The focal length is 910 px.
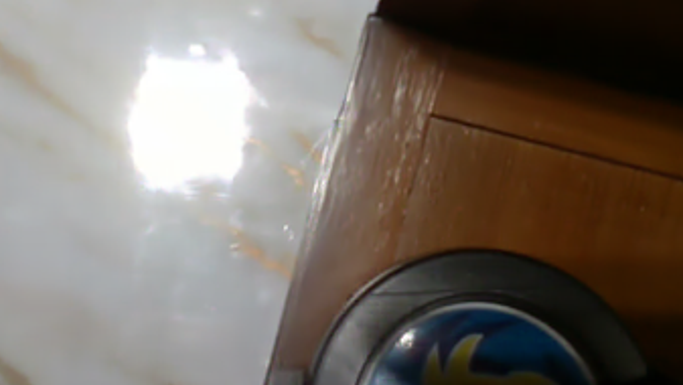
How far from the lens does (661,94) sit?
0.773 ft

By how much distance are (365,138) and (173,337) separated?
11.68 inches

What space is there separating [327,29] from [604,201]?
29.5 cm

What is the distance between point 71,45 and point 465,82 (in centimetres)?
32.3

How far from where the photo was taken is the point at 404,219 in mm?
231

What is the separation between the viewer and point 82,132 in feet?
1.62

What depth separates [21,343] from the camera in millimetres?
490

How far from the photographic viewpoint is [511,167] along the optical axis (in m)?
0.23

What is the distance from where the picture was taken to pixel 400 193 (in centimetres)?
23.1

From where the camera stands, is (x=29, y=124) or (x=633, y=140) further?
(x=29, y=124)

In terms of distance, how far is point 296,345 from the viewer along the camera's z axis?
227 millimetres

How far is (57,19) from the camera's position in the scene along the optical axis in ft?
1.63

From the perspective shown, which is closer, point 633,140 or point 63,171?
point 633,140

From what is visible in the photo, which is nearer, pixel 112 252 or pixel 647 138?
pixel 647 138

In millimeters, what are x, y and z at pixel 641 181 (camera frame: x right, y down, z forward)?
(76, -3, 236)

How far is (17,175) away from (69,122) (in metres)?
0.04

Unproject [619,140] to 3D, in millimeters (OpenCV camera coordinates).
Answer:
(70, -13, 235)
